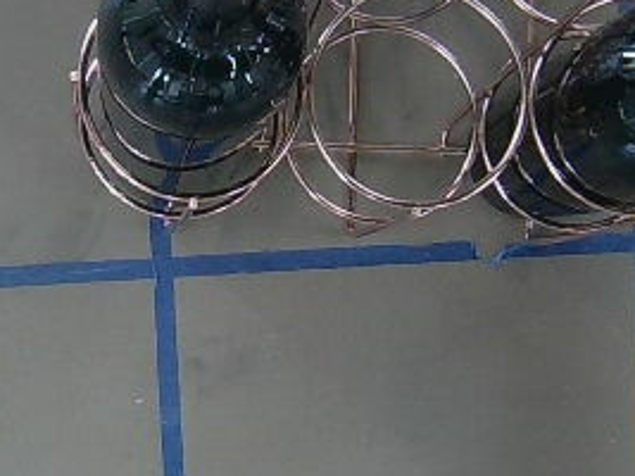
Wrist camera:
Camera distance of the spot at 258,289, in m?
roughly 0.531 m
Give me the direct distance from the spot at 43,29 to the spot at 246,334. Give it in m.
roughly 0.175 m
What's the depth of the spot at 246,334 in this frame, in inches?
roughly 20.8 in
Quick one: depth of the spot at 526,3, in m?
roughly 0.567 m
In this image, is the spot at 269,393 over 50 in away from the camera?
no
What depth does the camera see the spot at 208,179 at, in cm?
roughly 44.3 cm
